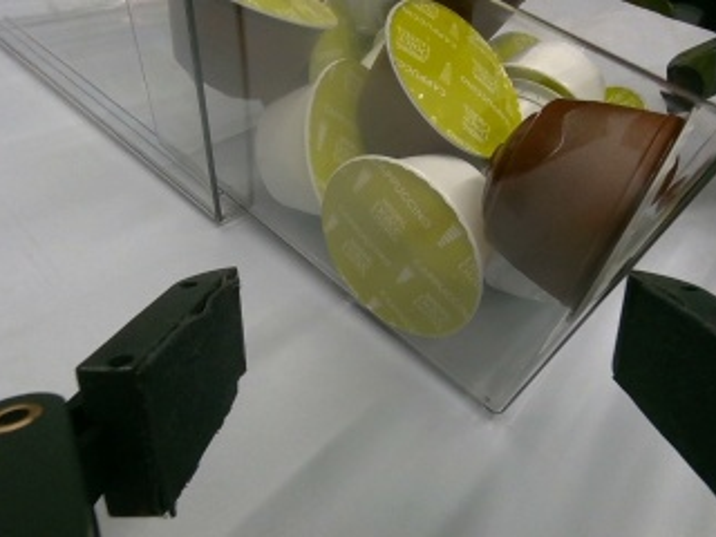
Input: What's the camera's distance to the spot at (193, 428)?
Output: About 0.080 m from the camera.
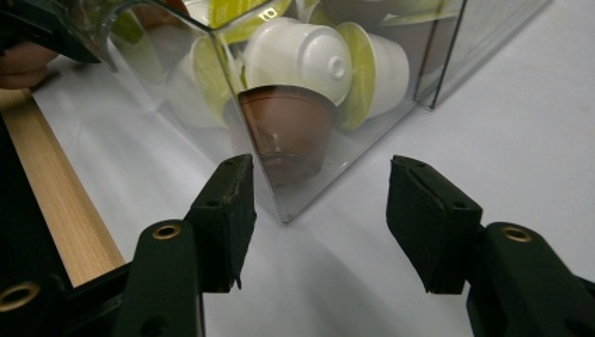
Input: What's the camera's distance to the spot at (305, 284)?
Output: About 0.132 m from the camera.
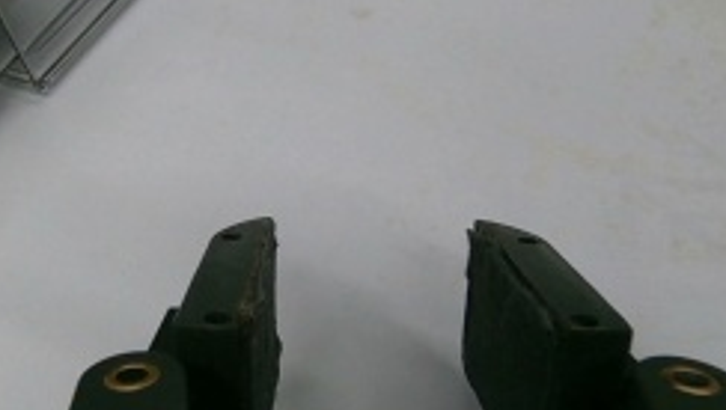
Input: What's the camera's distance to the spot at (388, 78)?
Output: About 0.160 m from the camera.
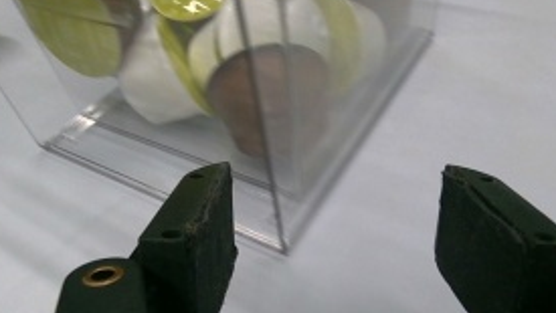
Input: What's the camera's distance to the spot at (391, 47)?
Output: About 0.226 m from the camera.
